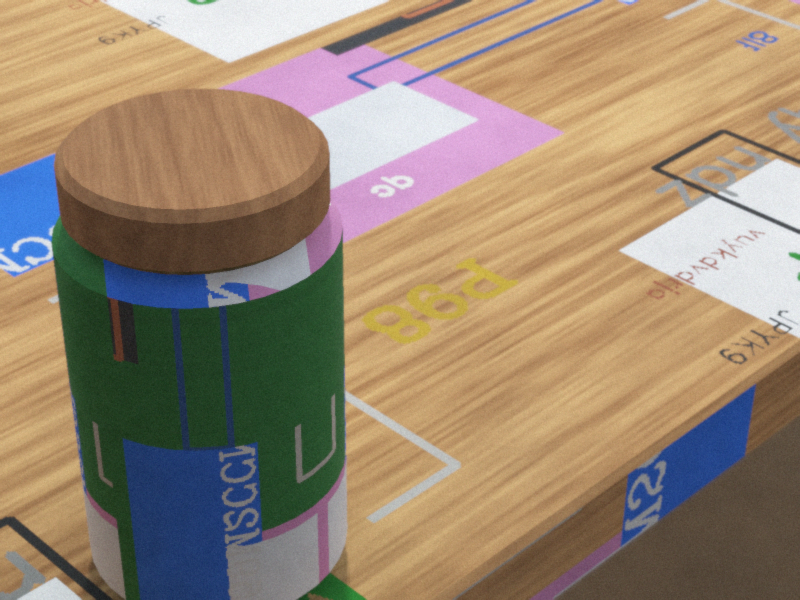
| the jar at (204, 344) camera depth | 13.0 inches |
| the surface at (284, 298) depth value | 13.1 inches |
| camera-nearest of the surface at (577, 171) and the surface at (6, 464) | the surface at (6, 464) |
